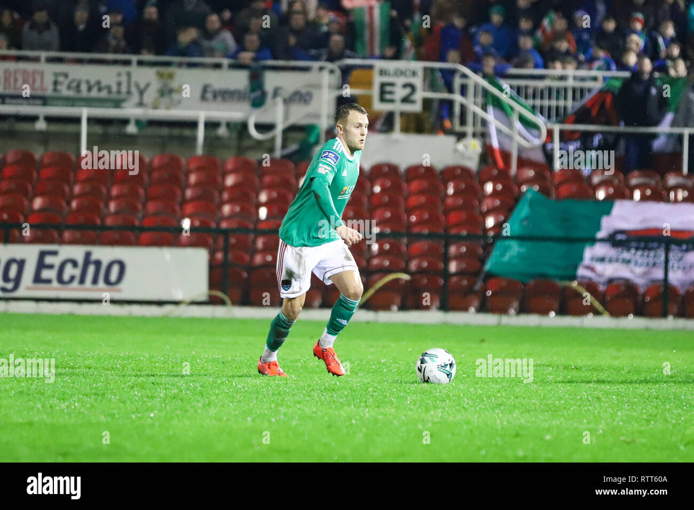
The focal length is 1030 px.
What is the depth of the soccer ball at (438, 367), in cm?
837.5
